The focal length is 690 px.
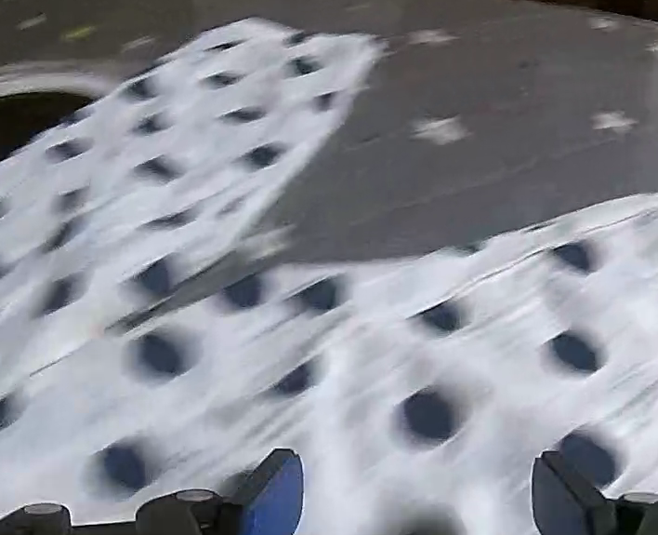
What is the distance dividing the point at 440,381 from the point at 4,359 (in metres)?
0.16

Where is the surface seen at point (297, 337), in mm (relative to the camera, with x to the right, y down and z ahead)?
(-11, 24, 240)

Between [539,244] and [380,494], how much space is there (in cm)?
13.0

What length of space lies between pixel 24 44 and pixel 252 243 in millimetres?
359

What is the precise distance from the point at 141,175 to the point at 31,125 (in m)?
0.14

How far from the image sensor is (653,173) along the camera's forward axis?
32.6 centimetres

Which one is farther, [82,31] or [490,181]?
[82,31]

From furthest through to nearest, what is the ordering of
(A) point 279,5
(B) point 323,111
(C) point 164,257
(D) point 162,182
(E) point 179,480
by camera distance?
(A) point 279,5 > (B) point 323,111 > (D) point 162,182 > (C) point 164,257 > (E) point 179,480

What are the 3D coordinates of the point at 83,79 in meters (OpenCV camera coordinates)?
(-0.174, -0.131, 0.452)

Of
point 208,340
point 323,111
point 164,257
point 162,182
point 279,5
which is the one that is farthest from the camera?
point 279,5

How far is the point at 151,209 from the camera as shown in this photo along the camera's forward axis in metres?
0.30

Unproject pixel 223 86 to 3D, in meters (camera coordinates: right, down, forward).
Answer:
(-0.063, -0.106, 0.395)

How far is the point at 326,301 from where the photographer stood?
25.4 cm

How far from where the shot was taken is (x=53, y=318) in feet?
0.80

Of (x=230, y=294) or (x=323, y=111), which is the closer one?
(x=230, y=294)

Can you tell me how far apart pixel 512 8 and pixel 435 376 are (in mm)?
374

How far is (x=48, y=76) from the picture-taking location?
0.47 metres

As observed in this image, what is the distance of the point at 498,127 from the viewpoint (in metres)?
0.36

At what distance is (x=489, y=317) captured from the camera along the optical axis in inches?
9.64

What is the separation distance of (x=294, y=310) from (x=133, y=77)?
0.27m

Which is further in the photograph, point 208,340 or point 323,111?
point 323,111

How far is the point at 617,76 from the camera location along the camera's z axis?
0.41 meters

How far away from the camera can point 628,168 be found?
0.33 m
